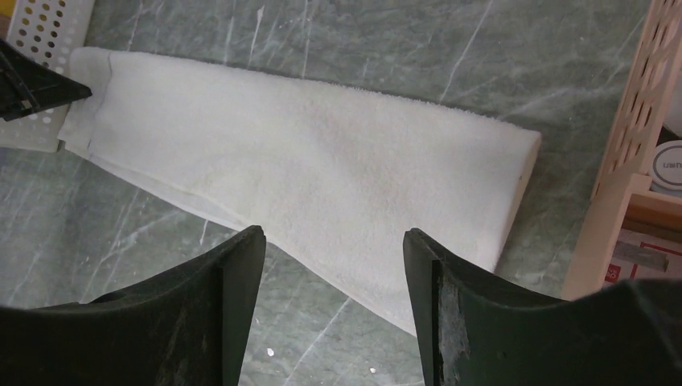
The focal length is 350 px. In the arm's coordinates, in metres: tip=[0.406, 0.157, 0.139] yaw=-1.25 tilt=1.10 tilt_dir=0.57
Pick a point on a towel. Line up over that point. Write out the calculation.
Towel: at (339, 165)
Spot straight below the gripper: (416, 243)
Offset right in the image ≈ -0.064 m
Offset up in the image ≈ 0.067 m
Image right, in the arm's axes = (cos(yaw), sin(yaw)) = (cos(-1.25), sin(-1.25)) = (0.315, -0.949)
Image up, in the arm's axes = (-sin(yaw), cos(yaw)) = (0.949, 0.315)
Move = offset right · image right + offset up · image up = -0.064 · (0.315, -0.949) + 0.067 · (0.949, 0.315) = (0.043, 0.082) m
Goal = tip + move = (0.406, 0.157) + (0.043, 0.082) = (0.449, 0.239) m
Length of the move = √(0.043² + 0.082²) = 0.093 m
Lined up already (within 0.02 m)? 0.093 ≥ 0.02, so no
